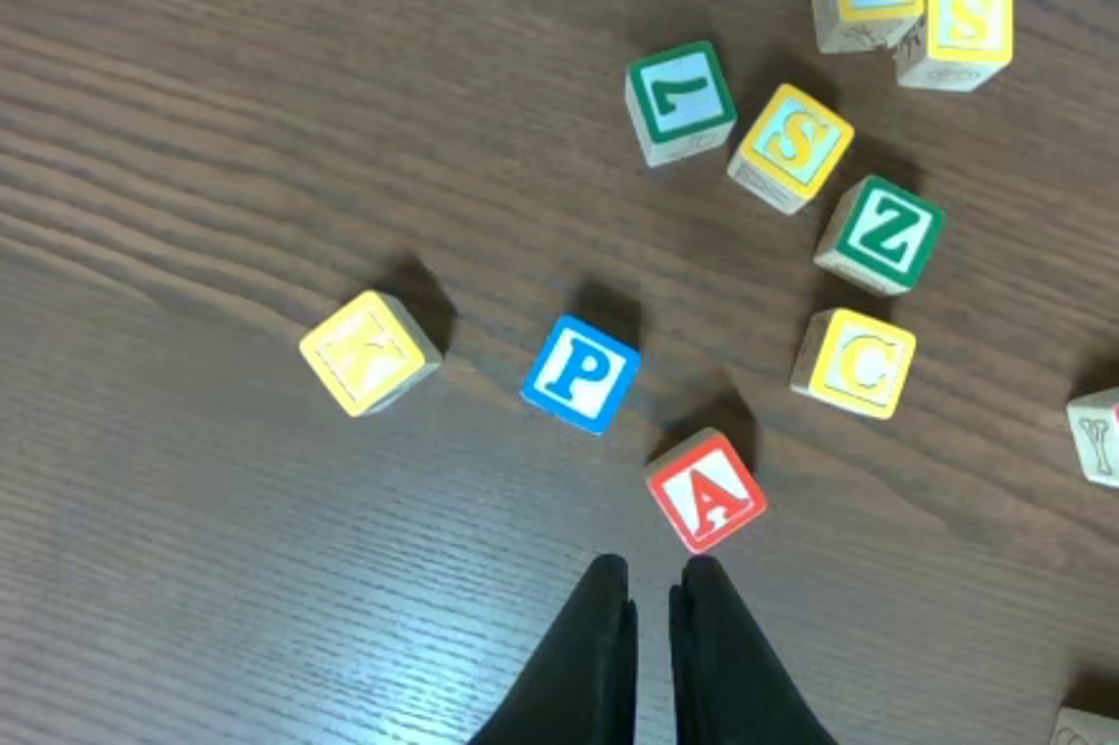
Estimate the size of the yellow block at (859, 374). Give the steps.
Physical span ≈ 3.0 cm
Edge pixels: (848, 408), (877, 322)
Apparent span = √((877 - 848)² + (408 - 322)²) = 91 px
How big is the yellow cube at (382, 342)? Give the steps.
Physical span ≈ 3.4 cm
Edge pixels: (327, 384), (412, 320)
Apparent span = √((412 - 327)² + (384 - 320)²) = 106 px
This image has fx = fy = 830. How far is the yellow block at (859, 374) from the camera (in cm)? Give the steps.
Depth = focal length × physical span / apparent span = 830 × 3.0 / 91 = 27.4 cm
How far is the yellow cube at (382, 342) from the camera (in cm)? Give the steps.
Depth = focal length × physical span / apparent span = 830 × 3.4 / 106 = 26.6 cm
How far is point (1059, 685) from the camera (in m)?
0.299
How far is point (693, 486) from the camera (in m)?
0.268
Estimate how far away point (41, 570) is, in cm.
28.4
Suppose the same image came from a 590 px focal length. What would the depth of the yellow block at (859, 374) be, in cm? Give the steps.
Depth = focal length × physical span / apparent span = 590 × 3.0 / 91 = 19.5 cm
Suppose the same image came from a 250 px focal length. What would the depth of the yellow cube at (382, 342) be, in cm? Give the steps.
Depth = focal length × physical span / apparent span = 250 × 3.4 / 106 = 8.0 cm
